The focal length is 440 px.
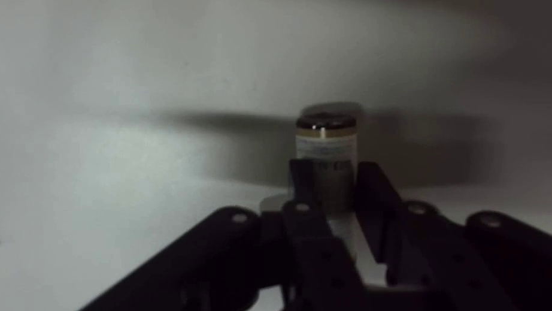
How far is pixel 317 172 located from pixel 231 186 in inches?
1.80

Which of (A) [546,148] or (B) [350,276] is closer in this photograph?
(B) [350,276]

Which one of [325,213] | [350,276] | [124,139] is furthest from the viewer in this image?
[124,139]

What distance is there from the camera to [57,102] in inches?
7.40

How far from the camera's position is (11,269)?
206 mm

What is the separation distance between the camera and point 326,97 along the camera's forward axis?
0.617ft

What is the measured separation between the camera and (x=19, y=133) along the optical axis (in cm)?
19.1

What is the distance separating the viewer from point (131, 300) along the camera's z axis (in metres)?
0.09

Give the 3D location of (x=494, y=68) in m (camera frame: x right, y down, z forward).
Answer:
(0.091, -0.036, 0.186)

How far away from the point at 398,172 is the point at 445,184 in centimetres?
2.1

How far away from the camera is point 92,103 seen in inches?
7.41

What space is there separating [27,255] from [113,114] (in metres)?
0.08

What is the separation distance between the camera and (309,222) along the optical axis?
0.399ft

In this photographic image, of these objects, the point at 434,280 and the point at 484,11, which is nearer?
the point at 434,280

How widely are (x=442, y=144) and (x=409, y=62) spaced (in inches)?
1.51

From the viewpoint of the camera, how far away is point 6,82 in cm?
18.6

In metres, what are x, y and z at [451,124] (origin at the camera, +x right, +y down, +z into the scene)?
(0.075, -0.013, 0.191)

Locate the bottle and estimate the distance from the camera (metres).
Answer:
(326, 148), 0.165 metres
